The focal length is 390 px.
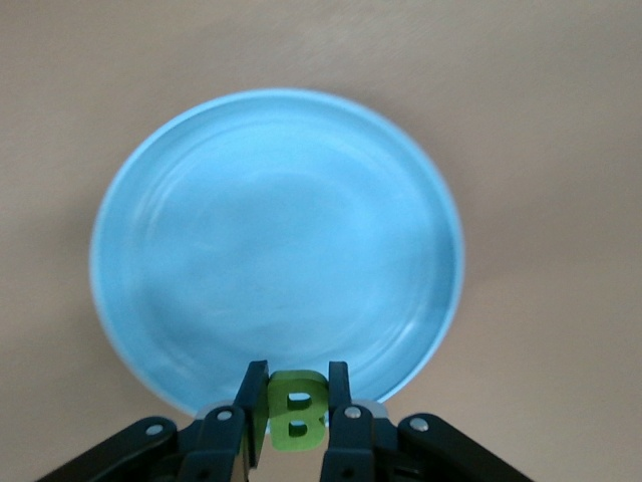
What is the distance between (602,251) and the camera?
24.8 cm

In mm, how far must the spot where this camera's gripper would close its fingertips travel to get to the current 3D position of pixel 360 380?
92

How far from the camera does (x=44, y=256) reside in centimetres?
21.8

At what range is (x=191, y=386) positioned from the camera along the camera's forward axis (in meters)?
0.233

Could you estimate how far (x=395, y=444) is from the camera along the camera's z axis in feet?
0.358

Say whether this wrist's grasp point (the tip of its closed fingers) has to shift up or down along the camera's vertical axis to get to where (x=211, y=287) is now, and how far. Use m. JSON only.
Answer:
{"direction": "up", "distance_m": 0.033}

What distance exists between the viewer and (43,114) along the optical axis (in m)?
0.197

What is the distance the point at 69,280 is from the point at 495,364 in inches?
10.88

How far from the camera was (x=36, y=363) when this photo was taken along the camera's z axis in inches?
9.32

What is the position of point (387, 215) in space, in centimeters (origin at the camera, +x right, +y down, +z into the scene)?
(3.7, -1.6, 22.1)

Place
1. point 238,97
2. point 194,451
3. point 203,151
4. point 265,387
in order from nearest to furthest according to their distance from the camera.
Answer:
1. point 194,451
2. point 265,387
3. point 238,97
4. point 203,151

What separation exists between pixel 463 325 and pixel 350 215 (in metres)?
0.110

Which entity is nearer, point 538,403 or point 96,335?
point 96,335

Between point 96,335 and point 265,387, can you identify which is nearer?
point 265,387

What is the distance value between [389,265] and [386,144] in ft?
0.240

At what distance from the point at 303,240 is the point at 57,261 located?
14.1 centimetres

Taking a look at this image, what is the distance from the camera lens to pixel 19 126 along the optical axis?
0.197 metres

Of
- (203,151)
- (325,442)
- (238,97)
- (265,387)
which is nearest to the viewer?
(265,387)

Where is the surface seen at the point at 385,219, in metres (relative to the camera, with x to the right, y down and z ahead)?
(0.036, -0.013, 0.223)

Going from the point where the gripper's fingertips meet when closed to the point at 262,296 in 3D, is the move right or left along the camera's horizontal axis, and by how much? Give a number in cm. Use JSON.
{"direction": "left", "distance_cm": 2.6}

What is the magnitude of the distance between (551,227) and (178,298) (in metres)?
0.232

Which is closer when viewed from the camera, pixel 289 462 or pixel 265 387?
pixel 265 387

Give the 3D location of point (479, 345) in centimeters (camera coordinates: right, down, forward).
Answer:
(10.6, 7.0, 26.1)

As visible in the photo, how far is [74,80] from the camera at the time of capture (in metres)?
0.193

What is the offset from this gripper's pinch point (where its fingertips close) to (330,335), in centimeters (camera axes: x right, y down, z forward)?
(1.5, -0.1, 8.0)

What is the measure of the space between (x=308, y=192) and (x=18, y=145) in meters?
0.153

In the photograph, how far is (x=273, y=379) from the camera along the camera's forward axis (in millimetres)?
150
